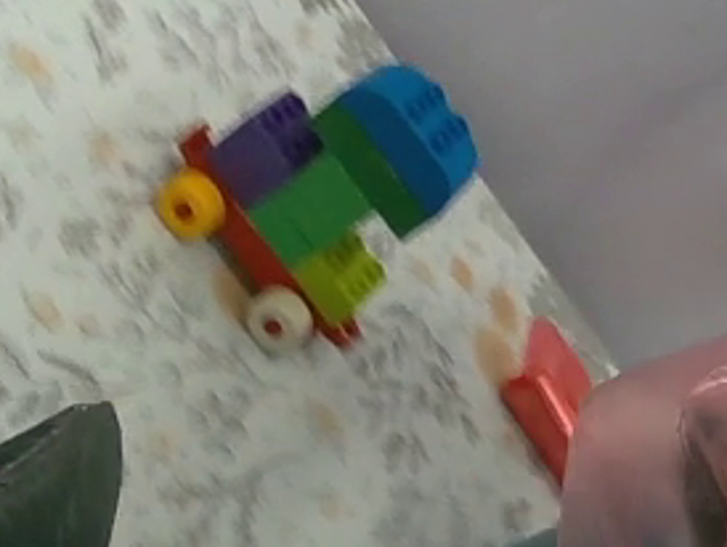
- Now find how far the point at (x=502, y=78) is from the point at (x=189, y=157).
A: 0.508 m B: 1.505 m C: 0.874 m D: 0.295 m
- D: 0.295 m
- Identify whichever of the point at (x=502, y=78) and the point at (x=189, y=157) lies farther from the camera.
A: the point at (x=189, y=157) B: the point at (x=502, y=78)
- B: the point at (x=502, y=78)
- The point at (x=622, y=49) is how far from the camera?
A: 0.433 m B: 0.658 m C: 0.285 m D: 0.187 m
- B: 0.658 m
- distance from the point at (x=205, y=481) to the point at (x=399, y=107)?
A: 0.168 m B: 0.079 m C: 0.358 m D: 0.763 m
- A: 0.168 m
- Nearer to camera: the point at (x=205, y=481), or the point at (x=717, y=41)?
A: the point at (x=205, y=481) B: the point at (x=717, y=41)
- A: the point at (x=205, y=481)
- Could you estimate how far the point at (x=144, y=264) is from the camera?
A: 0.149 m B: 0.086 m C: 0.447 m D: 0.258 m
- C: 0.447 m
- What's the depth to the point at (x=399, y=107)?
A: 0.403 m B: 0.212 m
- A: 0.403 m
